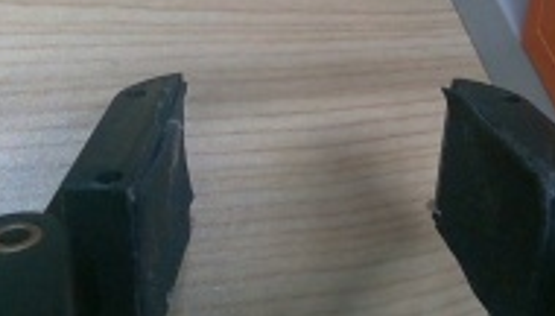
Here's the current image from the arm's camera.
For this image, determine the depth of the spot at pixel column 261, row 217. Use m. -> 0.109m.
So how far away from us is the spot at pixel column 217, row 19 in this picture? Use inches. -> 5.0in.
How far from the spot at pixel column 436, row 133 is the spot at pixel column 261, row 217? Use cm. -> 4.0cm.
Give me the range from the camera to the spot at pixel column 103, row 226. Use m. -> 0.069m.
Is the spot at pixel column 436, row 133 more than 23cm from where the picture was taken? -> No.
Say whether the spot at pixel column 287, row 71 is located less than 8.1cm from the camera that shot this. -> No.
